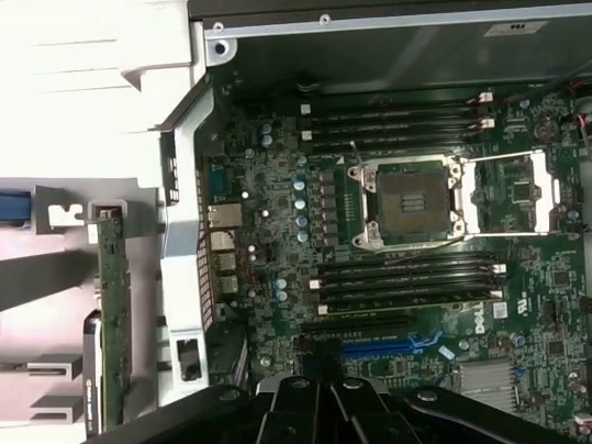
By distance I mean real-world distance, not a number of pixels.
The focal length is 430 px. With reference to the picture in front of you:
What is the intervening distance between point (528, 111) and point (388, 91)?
11.8 centimetres

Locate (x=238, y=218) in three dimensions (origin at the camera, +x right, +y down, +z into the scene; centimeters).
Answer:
(-4.2, -0.3, 32.0)

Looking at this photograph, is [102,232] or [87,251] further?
[87,251]

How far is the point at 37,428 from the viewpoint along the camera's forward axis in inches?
14.54

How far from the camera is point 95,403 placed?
28.9 centimetres

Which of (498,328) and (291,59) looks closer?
(291,59)

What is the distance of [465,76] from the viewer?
33.3 centimetres

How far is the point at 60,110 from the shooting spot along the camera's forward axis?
0.364m

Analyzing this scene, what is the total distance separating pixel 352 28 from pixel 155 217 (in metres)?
0.235

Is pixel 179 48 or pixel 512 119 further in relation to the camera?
pixel 512 119

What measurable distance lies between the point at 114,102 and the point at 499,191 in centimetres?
33.0

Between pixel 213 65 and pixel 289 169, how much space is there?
0.154 metres

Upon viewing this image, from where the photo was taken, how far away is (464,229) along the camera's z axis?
0.349 m

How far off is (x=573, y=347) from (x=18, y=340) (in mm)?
468

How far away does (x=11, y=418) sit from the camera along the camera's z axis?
0.360m

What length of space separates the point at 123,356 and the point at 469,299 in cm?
27.3

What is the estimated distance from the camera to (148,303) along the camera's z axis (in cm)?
36.5

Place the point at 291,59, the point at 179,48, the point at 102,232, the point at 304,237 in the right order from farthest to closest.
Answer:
the point at 304,237 → the point at 102,232 → the point at 291,59 → the point at 179,48

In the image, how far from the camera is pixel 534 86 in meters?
0.354

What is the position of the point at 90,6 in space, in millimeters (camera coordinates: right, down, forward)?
(-174, -183, 362)

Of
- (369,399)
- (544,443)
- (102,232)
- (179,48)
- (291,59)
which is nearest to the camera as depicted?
(544,443)

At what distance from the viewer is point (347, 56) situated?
0.271m

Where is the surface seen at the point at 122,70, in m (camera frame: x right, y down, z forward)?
(-0.082, -0.072, 0.204)
